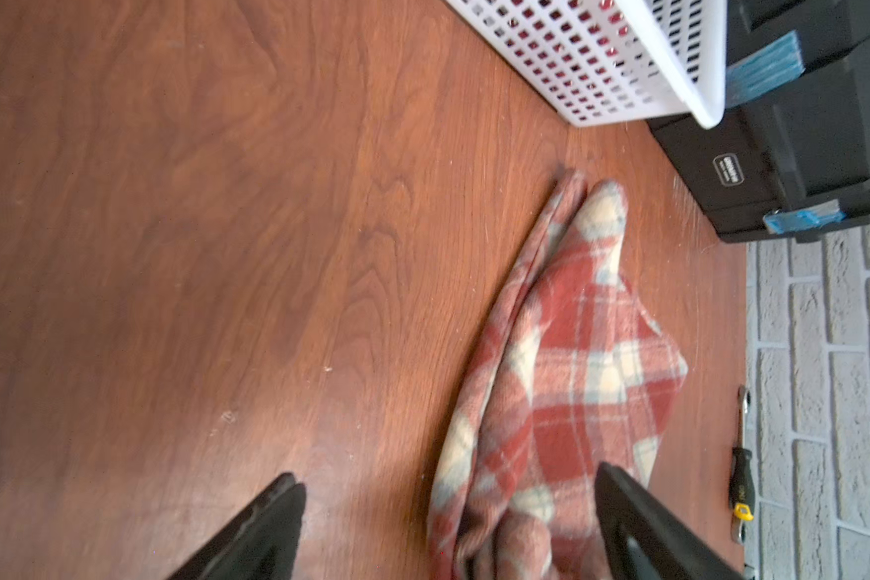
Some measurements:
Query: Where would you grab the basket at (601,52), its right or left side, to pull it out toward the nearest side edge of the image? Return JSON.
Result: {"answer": "right"}
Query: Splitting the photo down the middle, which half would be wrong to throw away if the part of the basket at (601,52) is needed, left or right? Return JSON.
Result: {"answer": "right"}
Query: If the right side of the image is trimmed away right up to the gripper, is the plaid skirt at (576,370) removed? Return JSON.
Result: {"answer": "yes"}
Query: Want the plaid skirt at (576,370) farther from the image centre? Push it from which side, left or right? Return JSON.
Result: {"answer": "left"}
